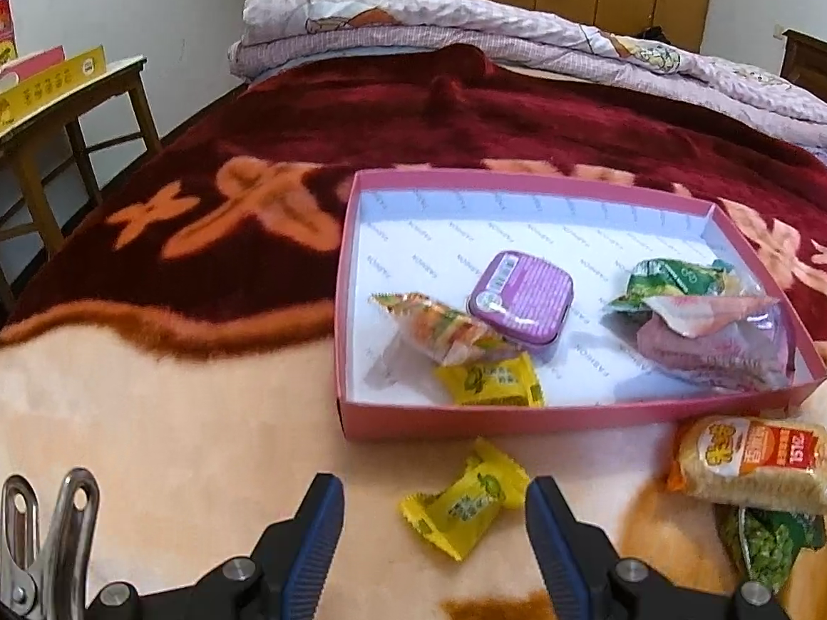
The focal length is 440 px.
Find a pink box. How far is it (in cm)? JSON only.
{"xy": [521, 422], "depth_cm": 17.2}
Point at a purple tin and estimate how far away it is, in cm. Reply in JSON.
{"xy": [521, 299], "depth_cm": 21.3}
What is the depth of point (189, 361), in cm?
20.5
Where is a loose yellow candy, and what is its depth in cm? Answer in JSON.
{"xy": [464, 506], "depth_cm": 15.4}
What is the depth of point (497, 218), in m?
0.283
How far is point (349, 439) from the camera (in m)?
0.182
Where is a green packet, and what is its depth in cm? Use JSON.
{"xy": [771, 541], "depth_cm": 13.3}
